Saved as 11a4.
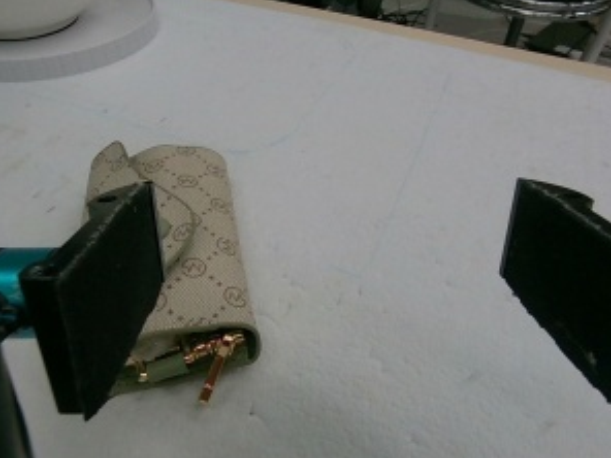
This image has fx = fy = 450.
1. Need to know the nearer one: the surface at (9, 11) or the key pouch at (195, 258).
The key pouch at (195, 258).
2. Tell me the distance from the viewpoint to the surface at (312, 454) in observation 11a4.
5.5 inches.
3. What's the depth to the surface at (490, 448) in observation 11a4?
5.6 inches.
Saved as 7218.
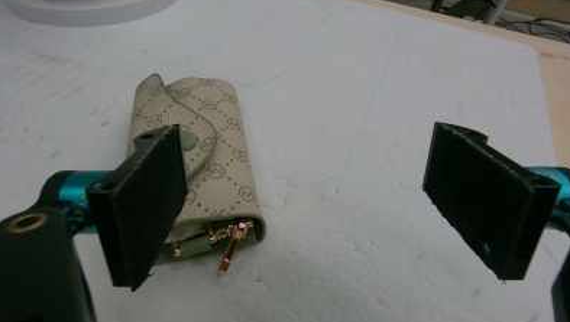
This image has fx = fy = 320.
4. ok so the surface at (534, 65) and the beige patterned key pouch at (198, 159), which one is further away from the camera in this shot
The surface at (534, 65).
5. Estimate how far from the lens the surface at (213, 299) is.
5.2 inches.
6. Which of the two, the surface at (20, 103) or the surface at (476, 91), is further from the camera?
The surface at (476, 91).
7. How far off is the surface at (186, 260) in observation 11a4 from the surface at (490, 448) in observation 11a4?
4.6 inches.
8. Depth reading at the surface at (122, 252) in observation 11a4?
3.3 inches.
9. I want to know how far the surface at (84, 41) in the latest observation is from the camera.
10.1 inches.
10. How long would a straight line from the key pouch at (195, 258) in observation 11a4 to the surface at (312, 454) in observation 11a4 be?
3.0 inches.
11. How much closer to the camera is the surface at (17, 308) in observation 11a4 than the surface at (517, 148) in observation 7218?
5.4 inches.
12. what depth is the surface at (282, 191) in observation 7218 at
6.8 inches.
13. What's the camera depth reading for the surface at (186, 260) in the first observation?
6.2 inches.
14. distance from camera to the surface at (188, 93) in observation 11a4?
11.4 inches.
